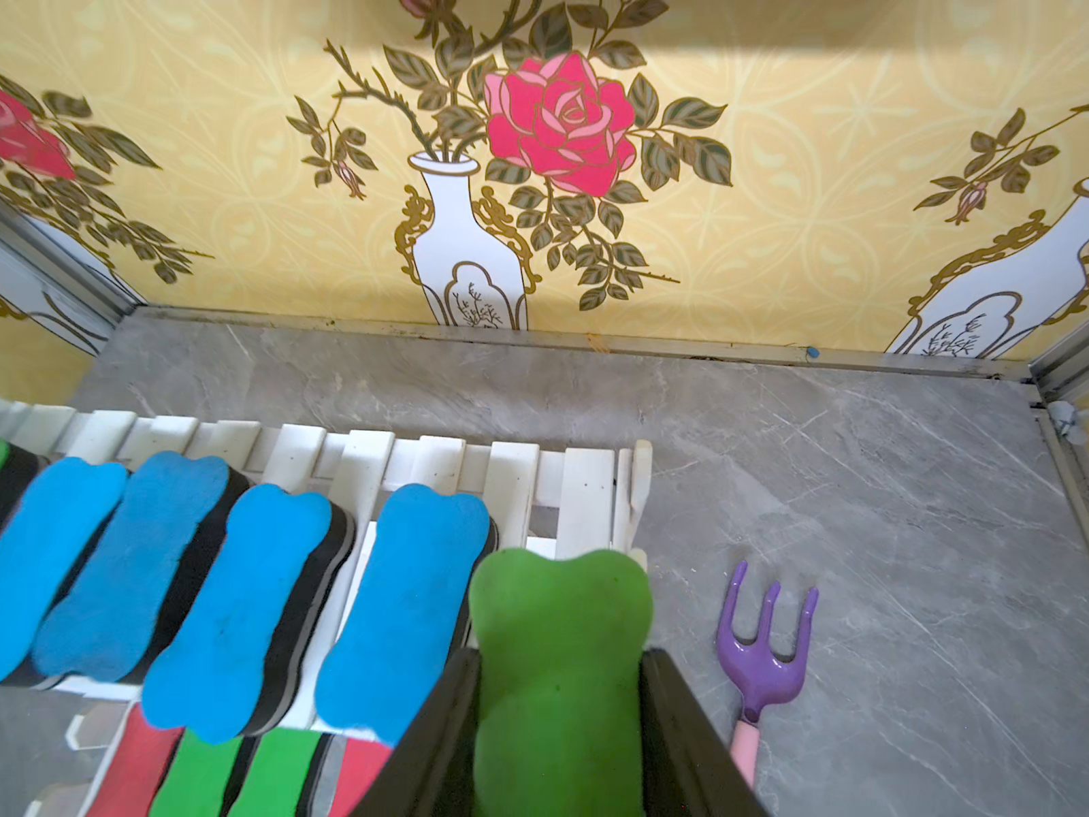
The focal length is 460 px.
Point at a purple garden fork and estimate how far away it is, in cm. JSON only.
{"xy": [768, 679], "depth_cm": 38.0}
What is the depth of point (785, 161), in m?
0.383
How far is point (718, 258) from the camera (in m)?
0.473
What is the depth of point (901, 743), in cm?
36.2
